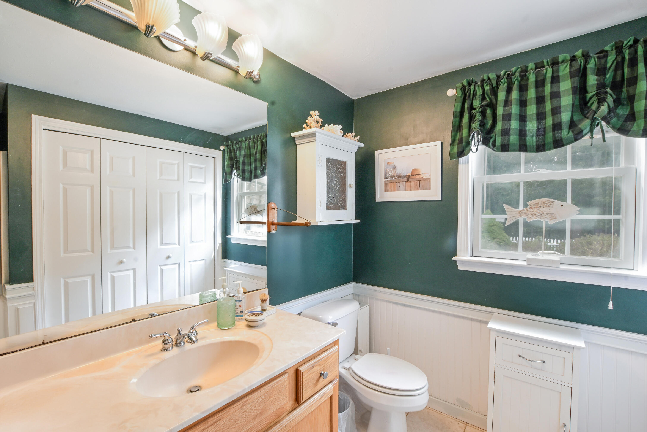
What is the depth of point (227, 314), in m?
1.292
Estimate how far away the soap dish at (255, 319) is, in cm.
135.4
